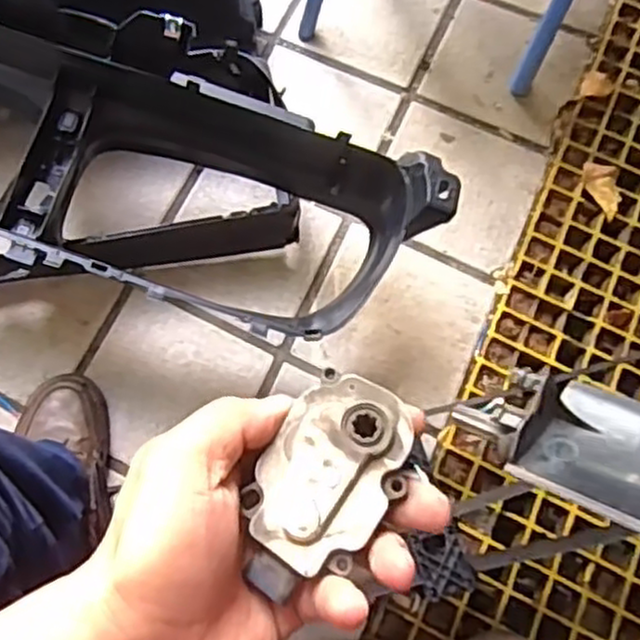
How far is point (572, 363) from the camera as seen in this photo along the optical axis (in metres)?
1.005

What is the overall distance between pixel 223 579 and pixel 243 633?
0.091ft

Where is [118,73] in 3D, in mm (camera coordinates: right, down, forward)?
(-229, -281, 779)

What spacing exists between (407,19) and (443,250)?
14.93 inches

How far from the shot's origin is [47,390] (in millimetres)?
840

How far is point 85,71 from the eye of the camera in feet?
2.524

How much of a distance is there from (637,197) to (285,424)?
2.966 ft

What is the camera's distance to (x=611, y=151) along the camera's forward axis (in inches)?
43.32

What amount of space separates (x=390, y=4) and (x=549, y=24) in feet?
0.794

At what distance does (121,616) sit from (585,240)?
90.8cm

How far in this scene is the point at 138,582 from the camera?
273mm

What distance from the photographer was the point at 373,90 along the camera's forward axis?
1066 millimetres

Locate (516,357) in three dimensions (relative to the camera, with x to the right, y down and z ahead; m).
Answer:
(0.233, 0.040, 0.983)

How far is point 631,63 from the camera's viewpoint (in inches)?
44.87

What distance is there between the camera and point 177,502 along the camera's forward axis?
0.285 meters

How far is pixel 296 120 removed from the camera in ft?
2.622

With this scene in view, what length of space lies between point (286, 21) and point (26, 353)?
62.4 cm

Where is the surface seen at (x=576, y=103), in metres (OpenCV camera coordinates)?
(0.354, -0.314, 1.105)
